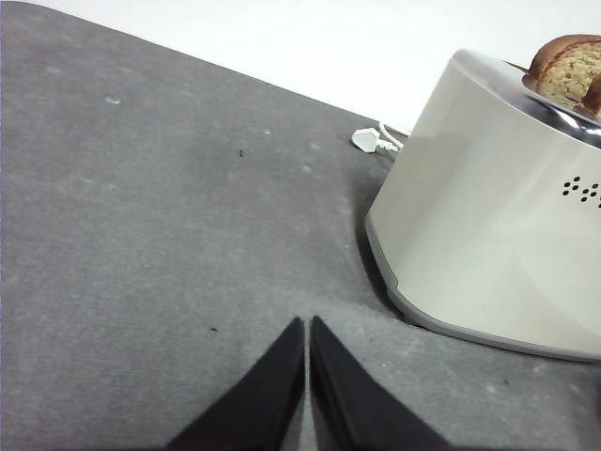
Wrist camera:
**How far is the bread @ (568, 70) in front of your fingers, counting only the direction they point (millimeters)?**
230mm or so.

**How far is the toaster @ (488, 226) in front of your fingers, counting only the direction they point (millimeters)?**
149mm or so.

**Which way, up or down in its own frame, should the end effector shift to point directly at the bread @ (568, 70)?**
It's up.

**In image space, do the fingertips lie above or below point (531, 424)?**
In the picture, the fingertips are above point (531, 424).

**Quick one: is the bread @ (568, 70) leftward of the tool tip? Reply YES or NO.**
NO

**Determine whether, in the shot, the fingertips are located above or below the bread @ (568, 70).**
In the shot, the fingertips are below the bread @ (568, 70).

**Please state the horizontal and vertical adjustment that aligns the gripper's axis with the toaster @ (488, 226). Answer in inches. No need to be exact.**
Move the gripper 4in right and 1in down.

